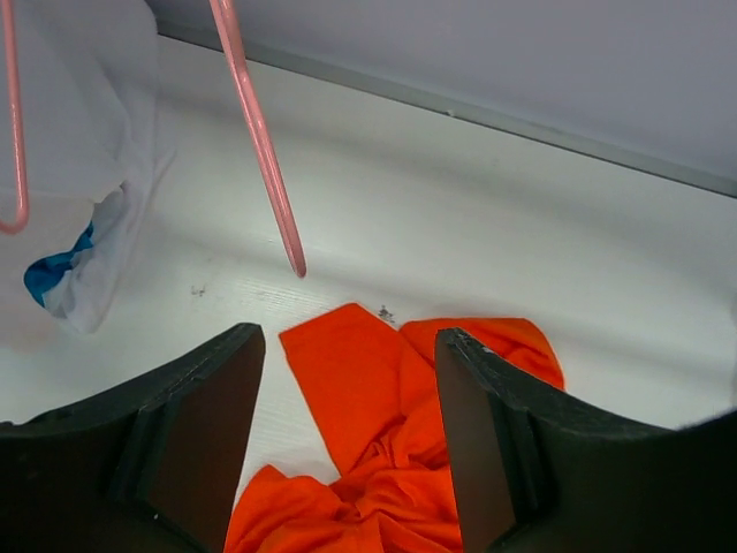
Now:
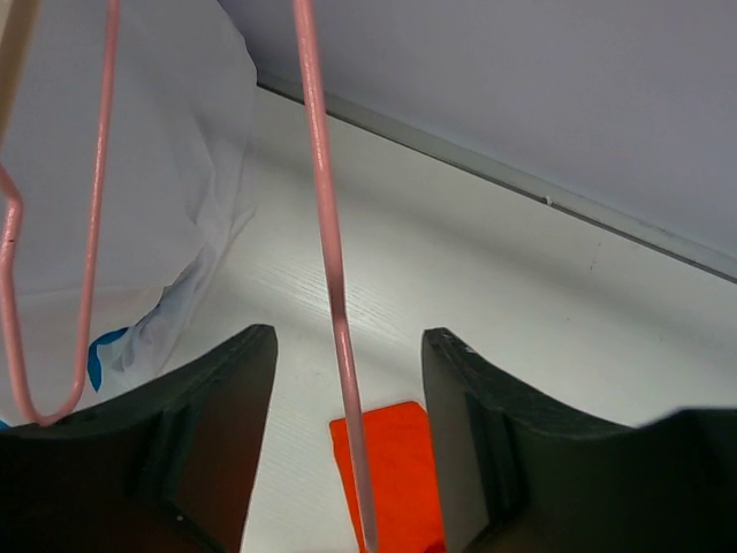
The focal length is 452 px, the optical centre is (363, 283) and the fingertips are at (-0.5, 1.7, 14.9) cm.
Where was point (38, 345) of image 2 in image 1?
out of view
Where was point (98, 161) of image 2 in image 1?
[11, 81]
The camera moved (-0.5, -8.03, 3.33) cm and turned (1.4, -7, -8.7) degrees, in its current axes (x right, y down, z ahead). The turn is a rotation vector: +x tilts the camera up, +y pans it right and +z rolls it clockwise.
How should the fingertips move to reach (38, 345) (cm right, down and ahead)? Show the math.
Same point in image 1: out of view, so can't triangulate
Depth ≈ 24.8 cm
Right of the camera ≈ -18.1 cm
Down from the camera ≈ 3.4 cm
Offset = (right, down, depth) - fingertips = (-18.1, 3.4, 24.8) - (-0.5, 1.7, 14.9) = (-17.6, 1.7, 9.9) cm
Between the fingers? no
